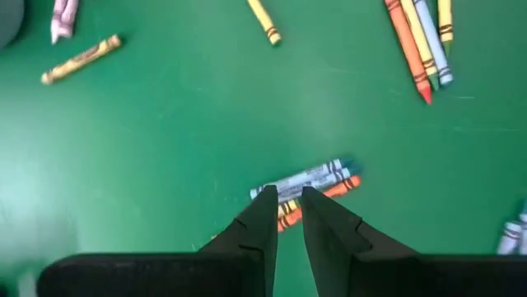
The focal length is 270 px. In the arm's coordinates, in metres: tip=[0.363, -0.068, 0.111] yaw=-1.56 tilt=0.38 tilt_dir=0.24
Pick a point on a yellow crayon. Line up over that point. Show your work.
Yellow crayon: pixel (273, 35)
Going straight down, the gripper lands at: (291, 177)
Offset right in the image ≈ -0.013 m
Offset up in the image ≈ 0.113 m
Image right, in the arm's axes = (cos(yaw), sin(yaw)) = (cos(-1.56), sin(-1.56)) = (0.011, -1.000)
Image up, in the arm's axes = (-sin(yaw), cos(yaw)) = (1.000, 0.011)
Move = offset right * image right + offset up * image up = -0.013 * (0.011, -1.000) + 0.113 * (1.000, 0.011) = (0.113, 0.014) m
Target = tip + move = (0.363, -0.068) + (0.113, 0.014) = (0.476, -0.054) m
Distance to move = sqrt(0.113^2 + 0.014^2) = 0.114 m
Lined up before the move (within 0.02 m)? 0.114 >= 0.02, so no
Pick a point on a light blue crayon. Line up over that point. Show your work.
Light blue crayon: pixel (426, 23)
Going straight down, the gripper lands at: (291, 177)
Offset right in the image ≈ 0.104 m
Offset up in the image ≈ 0.118 m
Image right, in the arm's axes = (cos(yaw), sin(yaw)) = (cos(-1.56), sin(-1.56)) = (0.011, -1.000)
Image up, in the arm's axes = (-sin(yaw), cos(yaw)) = (1.000, 0.011)
Move = offset right * image right + offset up * image up = 0.104 * (0.011, -1.000) + 0.118 * (1.000, 0.011) = (0.119, -0.103) m
Target = tip + move = (0.363, -0.068) + (0.119, -0.103) = (0.482, -0.171) m
Distance to move = sqrt(0.119^2 + (-0.103)^2) = 0.157 m
Lined up before the move (within 0.02 m)? 0.157 >= 0.02, so no
